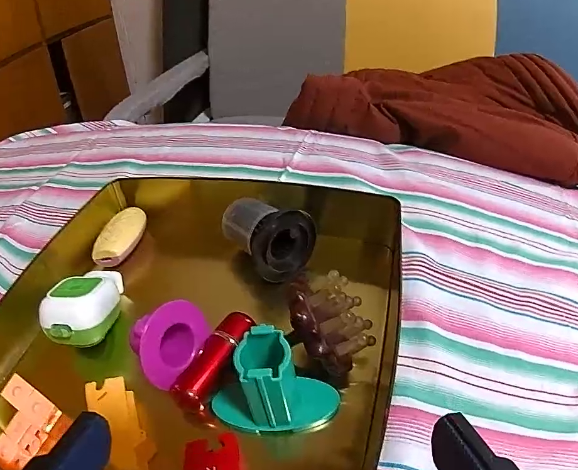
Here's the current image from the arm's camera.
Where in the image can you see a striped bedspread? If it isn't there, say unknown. (555, 314)
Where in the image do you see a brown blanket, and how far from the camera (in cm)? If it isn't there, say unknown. (462, 111), 44.9 centimeters
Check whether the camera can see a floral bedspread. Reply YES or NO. NO
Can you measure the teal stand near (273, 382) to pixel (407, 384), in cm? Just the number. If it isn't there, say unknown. 9.8
